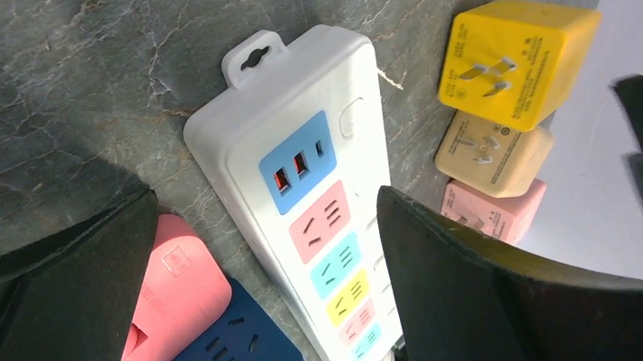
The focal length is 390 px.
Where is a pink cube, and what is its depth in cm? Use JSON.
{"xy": [499, 217], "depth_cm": 31.6}
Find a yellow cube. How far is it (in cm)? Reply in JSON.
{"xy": [520, 40], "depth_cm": 21.5}
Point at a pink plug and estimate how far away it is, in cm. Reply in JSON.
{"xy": [184, 300], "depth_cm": 16.6}
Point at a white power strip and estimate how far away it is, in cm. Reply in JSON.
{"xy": [286, 140], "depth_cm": 14.2}
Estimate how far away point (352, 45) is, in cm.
14.5
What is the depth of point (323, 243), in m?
0.189
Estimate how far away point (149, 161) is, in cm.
14.5
